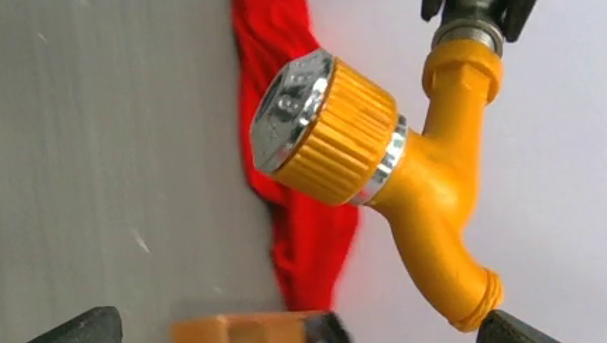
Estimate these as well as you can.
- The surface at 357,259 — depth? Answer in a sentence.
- Measured from the camera, the surface at 357,259 is 76.5 centimetres away.
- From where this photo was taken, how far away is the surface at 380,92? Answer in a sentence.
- The surface at 380,92 lies at roughly 17.4 centimetres from the camera.
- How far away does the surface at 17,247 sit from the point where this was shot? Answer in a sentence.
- The z-distance from the camera to the surface at 17,247 is 35.6 centimetres.
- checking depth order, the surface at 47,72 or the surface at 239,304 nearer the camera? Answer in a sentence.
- The nearer to the camera, of the surface at 47,72 and the surface at 239,304, is the surface at 47,72.
